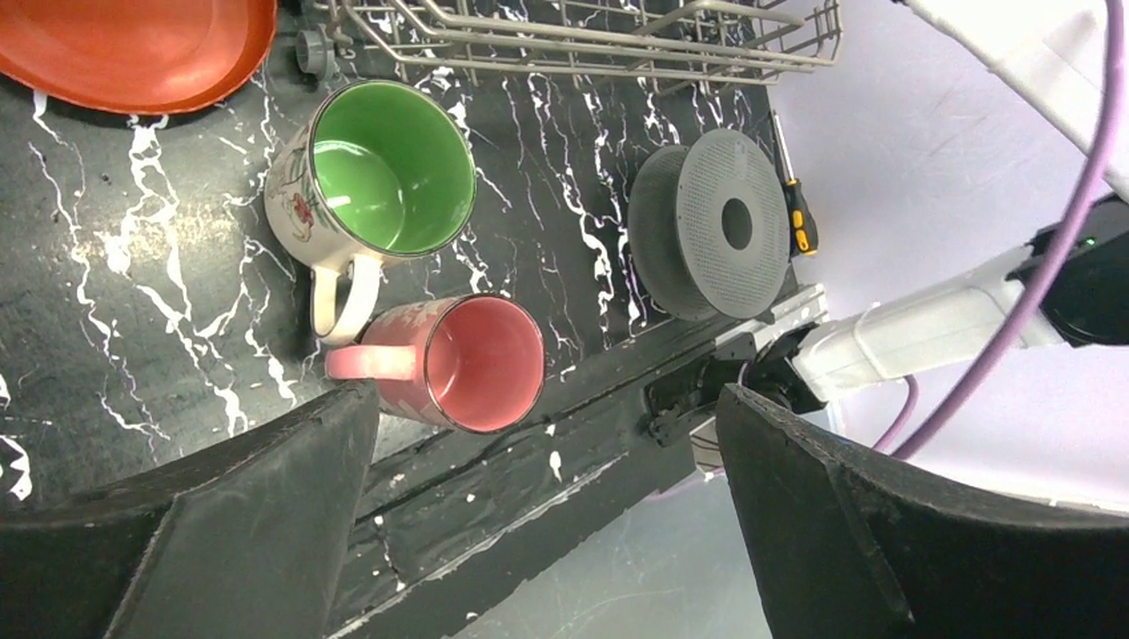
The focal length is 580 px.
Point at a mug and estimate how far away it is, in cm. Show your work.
Location: (370, 176)
Edge pixels: (298, 260), (445, 113)
Span in pixels = sqrt((445 - 298)**2 + (260 - 113)**2) = 208 px
Actual span ~ 13.6 cm
Distance from the camera = focal length * actual span / span in pixels = 580 * 13.6 / 208 = 37.9 cm
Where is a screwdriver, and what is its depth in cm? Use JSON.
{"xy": [806, 233], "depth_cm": 77.8}
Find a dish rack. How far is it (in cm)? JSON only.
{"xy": [645, 49], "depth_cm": 41.1}
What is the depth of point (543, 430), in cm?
52.5
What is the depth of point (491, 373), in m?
0.401
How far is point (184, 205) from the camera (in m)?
0.355
